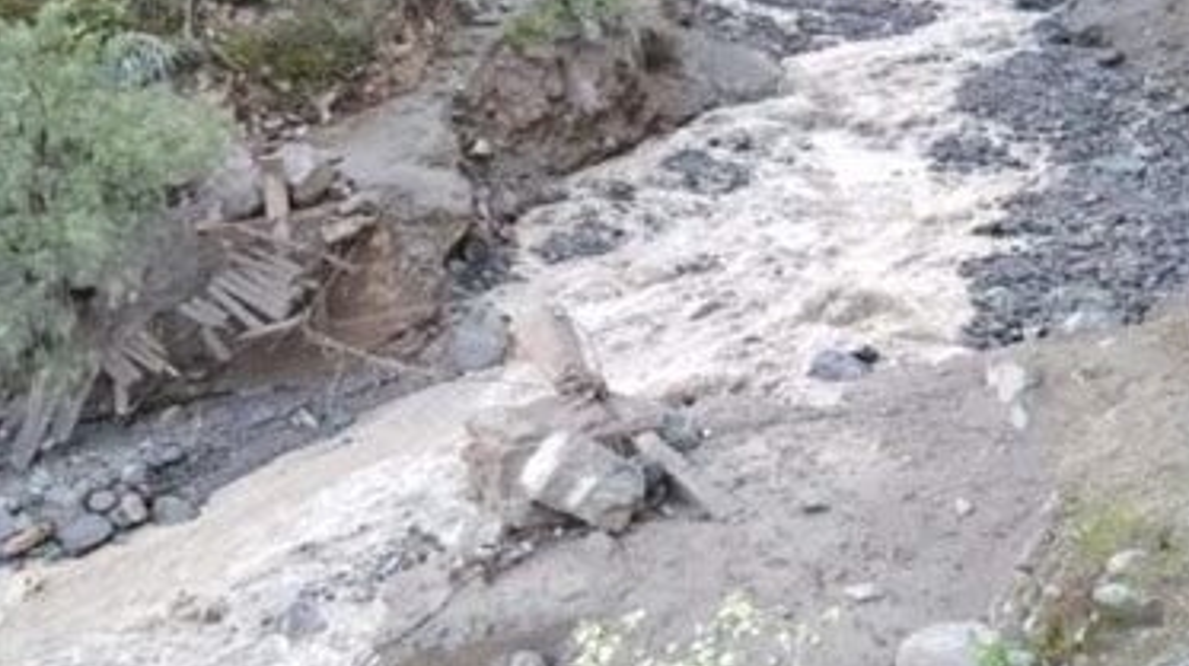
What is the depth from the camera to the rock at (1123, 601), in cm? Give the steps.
Edge pixels: (1092, 599), (1163, 610)
Actual size across the view ≈ 24.7 cm
Size in the image = √((1163 - 1092)² + (610 - 599)²) = 72 px
Focal length ≈ 1330 px
Distance from the camera = focal length × actual size / size in the image = 1330 × 24.7 / 72 = 456.3 cm
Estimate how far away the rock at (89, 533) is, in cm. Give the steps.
Edge pixels: (59, 544), (109, 519)
Actual size across the view ≈ 32.2 cm
Size in the image = √((109 - 59)² + (544 - 519)²) = 56 px
Distance from the camera = focal length × actual size / size in the image = 1330 × 32.2 / 56 = 764.8 cm
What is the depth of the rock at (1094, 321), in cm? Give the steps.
Edge pixels: (1060, 324), (1120, 316)
Actual size across the view ≈ 37.3 cm
Size in the image = √((1120 - 1060)² + (324 - 316)²) = 61 px
Distance from the camera = focal length × actual size / size in the image = 1330 × 37.3 / 61 = 813.3 cm
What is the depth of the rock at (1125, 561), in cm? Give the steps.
Edge pixels: (1104, 567), (1147, 557)
Actual size across the view ≈ 16.2 cm
Size in the image = √((1147 - 1104)² + (567 - 557)²) = 44 px
Distance from the camera = focal length × actual size / size in the image = 1330 × 16.2 / 44 = 489.7 cm
